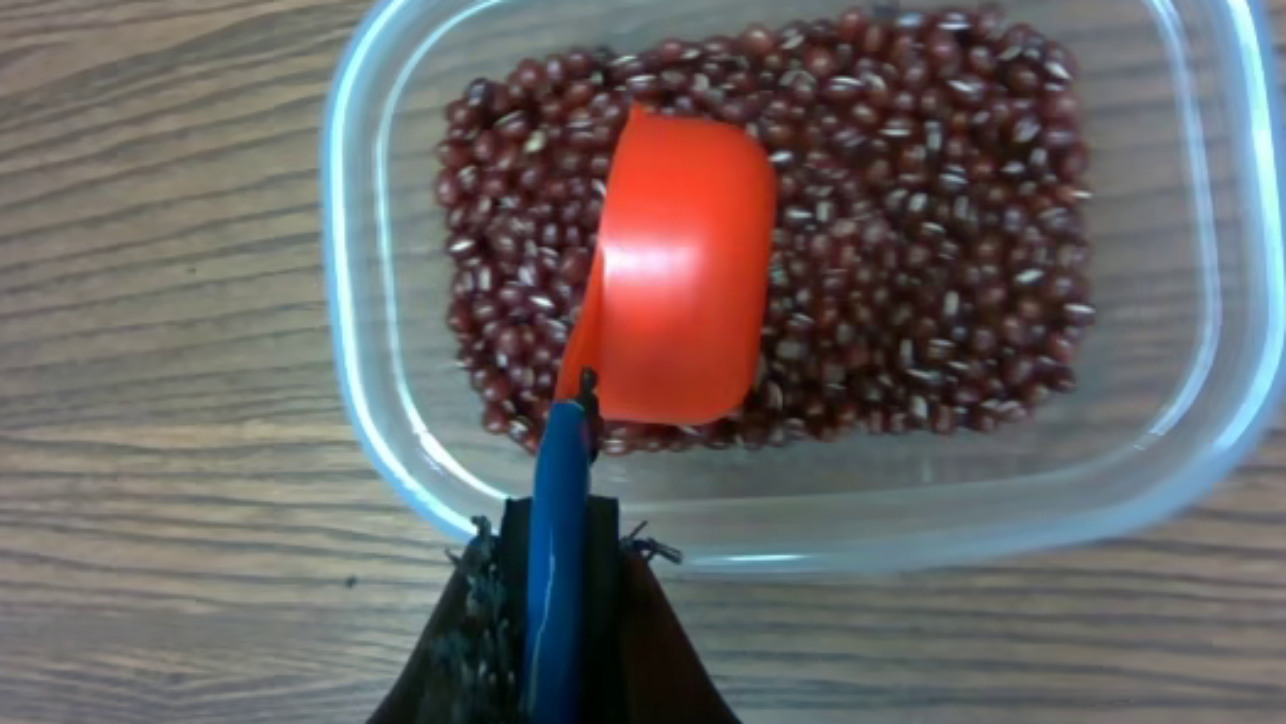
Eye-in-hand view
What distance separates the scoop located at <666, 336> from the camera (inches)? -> It's about 5.5 inches away.
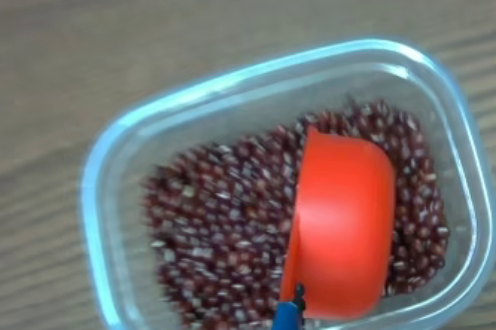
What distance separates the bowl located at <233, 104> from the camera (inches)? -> It's about 8.0 inches away.
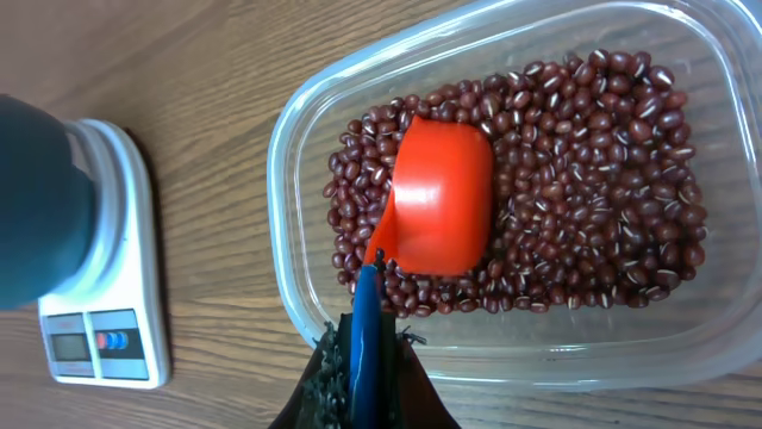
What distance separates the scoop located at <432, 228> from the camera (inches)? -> It's about 5.3 inches away.
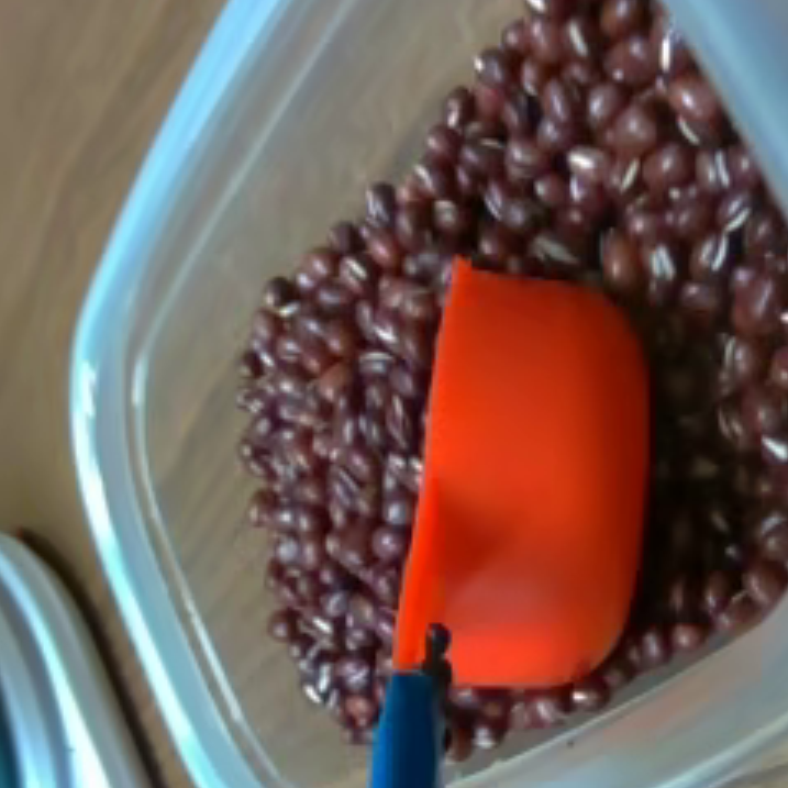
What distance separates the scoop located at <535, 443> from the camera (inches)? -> It's about 5.5 inches away.
